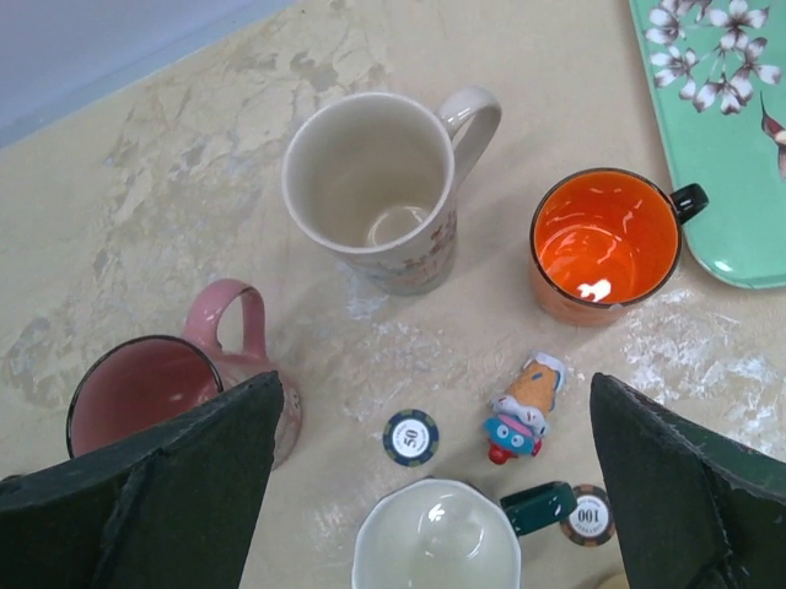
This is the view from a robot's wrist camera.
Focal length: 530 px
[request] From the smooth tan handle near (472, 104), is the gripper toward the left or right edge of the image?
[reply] left
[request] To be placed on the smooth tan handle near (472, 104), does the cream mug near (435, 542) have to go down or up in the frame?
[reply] up
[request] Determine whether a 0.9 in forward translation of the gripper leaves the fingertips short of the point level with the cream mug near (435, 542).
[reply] No
